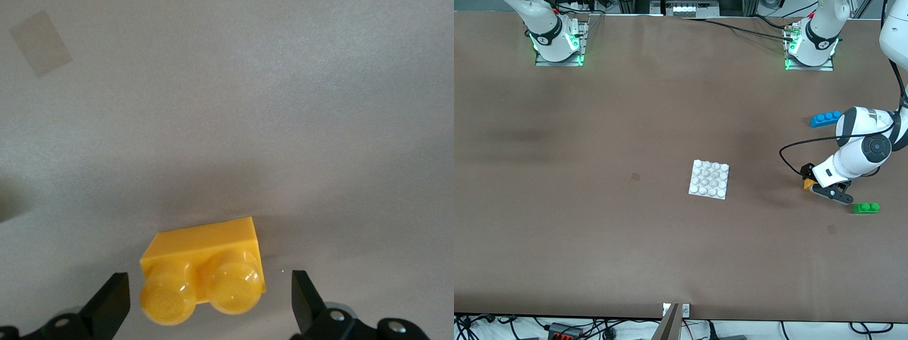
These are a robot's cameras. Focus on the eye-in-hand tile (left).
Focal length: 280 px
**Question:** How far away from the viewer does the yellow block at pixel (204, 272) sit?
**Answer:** 14.1 cm

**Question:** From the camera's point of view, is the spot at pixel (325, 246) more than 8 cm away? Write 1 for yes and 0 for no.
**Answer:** 1

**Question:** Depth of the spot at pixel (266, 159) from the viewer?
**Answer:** 17.0 cm

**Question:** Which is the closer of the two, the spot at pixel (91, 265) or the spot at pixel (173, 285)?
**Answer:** The spot at pixel (173, 285)

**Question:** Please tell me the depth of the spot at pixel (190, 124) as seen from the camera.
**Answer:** 16.6 cm

